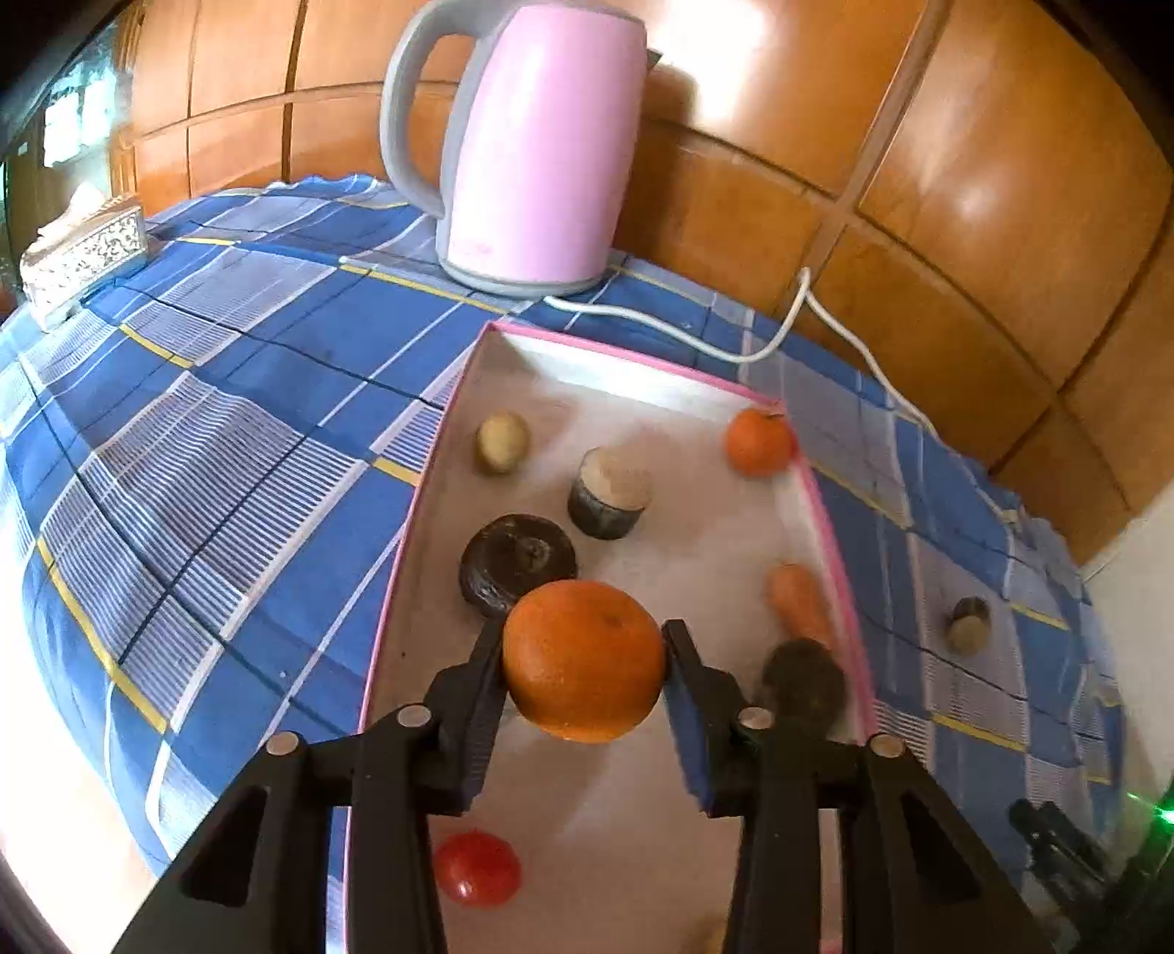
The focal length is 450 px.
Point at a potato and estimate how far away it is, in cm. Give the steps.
Pixel: (503, 442)
Edges: (502, 413), (502, 475)
Apparent span = 475 − 413 = 62 px
Real span ≈ 2.7 cm
Depth = focal length × real span ÷ apparent span = 450 × 2.7 ÷ 62 = 19.6 cm
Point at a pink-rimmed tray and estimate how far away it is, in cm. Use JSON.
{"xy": [646, 364], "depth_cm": 24.4}
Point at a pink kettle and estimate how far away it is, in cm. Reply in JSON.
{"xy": [544, 140], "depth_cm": 21.8}
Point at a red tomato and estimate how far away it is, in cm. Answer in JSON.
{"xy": [478, 867], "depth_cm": 9.2}
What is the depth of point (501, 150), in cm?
22.1
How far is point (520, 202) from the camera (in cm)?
25.2
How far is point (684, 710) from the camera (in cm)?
8.2
